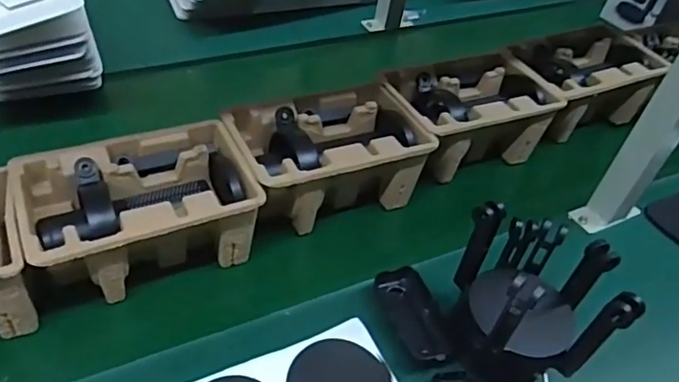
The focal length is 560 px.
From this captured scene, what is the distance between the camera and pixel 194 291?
2.011ft

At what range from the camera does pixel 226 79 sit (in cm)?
112.8

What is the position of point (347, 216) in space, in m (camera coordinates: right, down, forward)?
(0.009, 0.033, 0.723)

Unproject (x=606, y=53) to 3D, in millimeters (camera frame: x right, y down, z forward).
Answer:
(428, -220, 931)

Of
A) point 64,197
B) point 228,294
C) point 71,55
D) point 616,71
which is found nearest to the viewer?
point 64,197

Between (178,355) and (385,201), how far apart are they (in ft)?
1.077

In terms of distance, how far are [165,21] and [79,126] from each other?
0.878 ft

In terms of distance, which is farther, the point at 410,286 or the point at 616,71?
the point at 616,71

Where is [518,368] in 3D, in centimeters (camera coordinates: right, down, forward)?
(17.0, 16.9, 54.2)

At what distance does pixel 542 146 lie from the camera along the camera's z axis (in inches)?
34.49

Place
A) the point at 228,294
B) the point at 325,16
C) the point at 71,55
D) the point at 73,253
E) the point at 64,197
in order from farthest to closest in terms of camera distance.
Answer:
the point at 325,16 > the point at 71,55 > the point at 228,294 > the point at 64,197 > the point at 73,253

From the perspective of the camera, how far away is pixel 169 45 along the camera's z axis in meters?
0.952

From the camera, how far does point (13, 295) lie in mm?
482

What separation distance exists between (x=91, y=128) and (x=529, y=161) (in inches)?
26.94

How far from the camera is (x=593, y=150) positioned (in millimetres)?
918

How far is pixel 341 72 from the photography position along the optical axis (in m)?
1.140

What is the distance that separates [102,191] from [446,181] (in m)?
0.439

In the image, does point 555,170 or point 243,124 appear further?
point 555,170

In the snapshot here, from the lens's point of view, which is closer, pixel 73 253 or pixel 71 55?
pixel 73 253

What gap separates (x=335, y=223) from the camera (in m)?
0.716

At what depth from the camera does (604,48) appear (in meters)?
0.929

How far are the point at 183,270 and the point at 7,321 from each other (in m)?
0.176

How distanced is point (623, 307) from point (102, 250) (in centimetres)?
44.3
